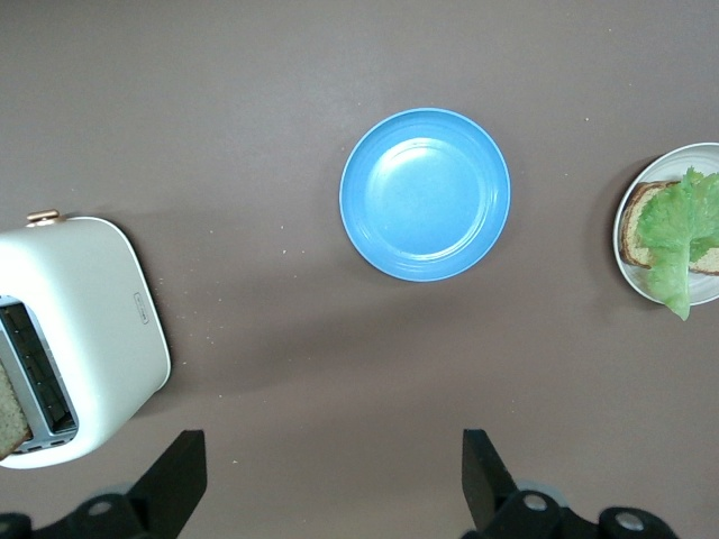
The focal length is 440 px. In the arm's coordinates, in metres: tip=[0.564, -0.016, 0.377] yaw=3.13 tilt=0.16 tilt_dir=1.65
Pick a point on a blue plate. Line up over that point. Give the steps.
Blue plate: pixel (425, 179)
Going straight down, the gripper lands at: (349, 248)
Gap right in the picture ~ 0.091 m
Gap up in the picture ~ 0.081 m
Picture right, in the arm's axes = (cos(yaw), sin(yaw)) = (cos(3.13), sin(3.13)) = (-1.000, 0.012)
Picture up, in the arm's axes = (-sin(yaw), cos(yaw)) = (-0.012, -1.000)
Move = gap right * picture right + gap up * picture up = 0.091 * (-1.000, 0.012) + 0.081 * (-0.012, -1.000) = (-0.092, -0.080) m
Target = tip + move = (0.564, -0.016) + (-0.092, -0.080) = (0.472, -0.096) m
Distance to move = sqrt((-0.092)**2 + (-0.080)**2) = 0.122 m
Lined up before the move (within 0.02 m)? 0.122 >= 0.02, so no
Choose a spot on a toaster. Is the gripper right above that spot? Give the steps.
Toaster: pixel (83, 347)
Going straight down, the gripper lands at: (349, 248)
Gap right in the picture ~ -0.244 m
Gap up in the picture ~ -0.057 m
Picture right, in the arm's axes = (cos(yaw), sin(yaw)) = (cos(3.13), sin(3.13)) = (-1.000, 0.012)
Picture up, in the arm's axes = (-sin(yaw), cos(yaw)) = (-0.012, -1.000)
Move = gap right * picture right + gap up * picture up = -0.244 * (-1.000, 0.012) + (-0.057) * (-0.012, -1.000) = (0.245, 0.054) m
Target = tip + move = (0.564, -0.016) + (0.245, 0.054) = (0.809, 0.038) m
Distance to move = sqrt(0.245**2 + 0.054**2) = 0.251 m
Lined up (within 0.02 m)? 0.251 >= 0.02, so no
